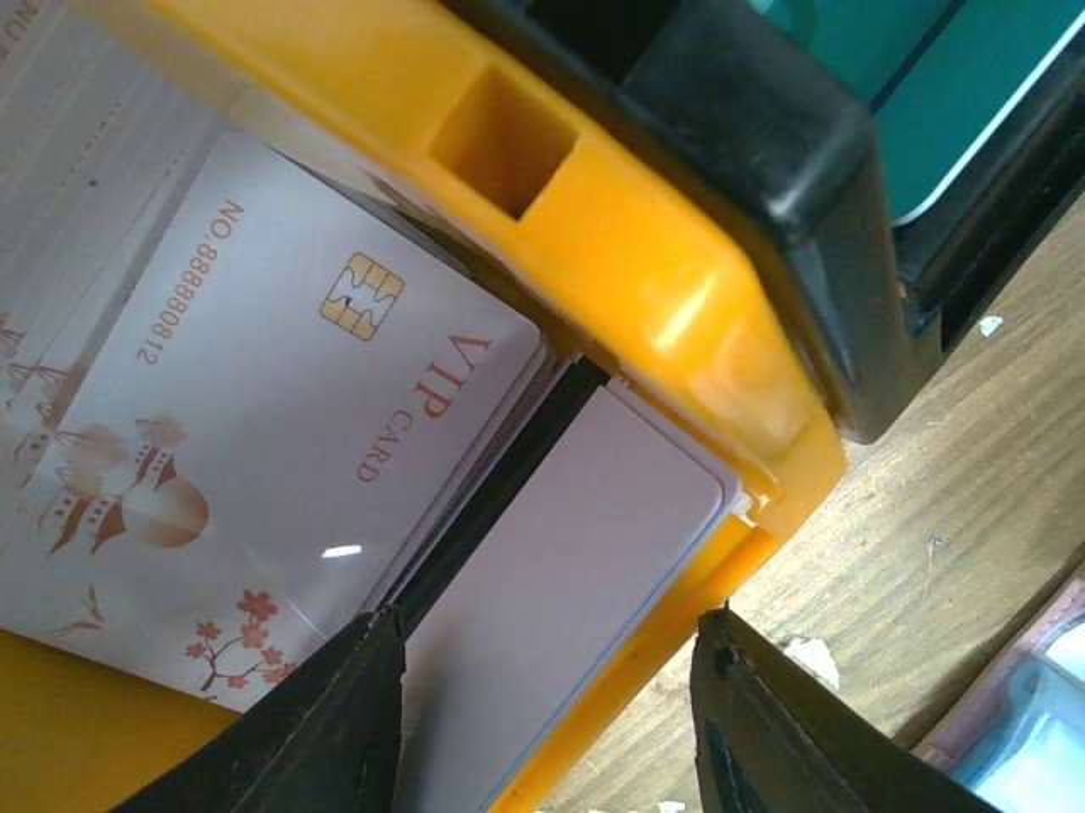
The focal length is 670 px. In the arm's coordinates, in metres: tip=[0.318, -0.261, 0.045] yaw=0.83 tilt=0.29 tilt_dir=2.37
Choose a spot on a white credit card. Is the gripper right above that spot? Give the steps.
White credit card: pixel (299, 373)
Where the gripper would land: (545, 651)
Error right in the image ≈ -0.037 m
Error up in the image ≈ 0.039 m
Image right, in the arm's axes = (cos(yaw), sin(yaw)) = (cos(0.83), sin(0.83)) = (0.675, 0.738)
Image up, in the arm's axes = (-sin(yaw), cos(yaw)) = (-0.738, 0.675)
Move = error right × image right + error up × image up = -0.037 × (0.675, 0.738) + 0.039 × (-0.738, 0.675) = (-0.054, -0.001) m
Target = tip + move = (0.318, -0.261) + (-0.054, -0.001) = (0.264, -0.262) m
Length of the move = √((-0.054)² + (-0.001)²) = 0.054 m
Lined up (within 0.02 m)? 0.054 ≥ 0.02, so no
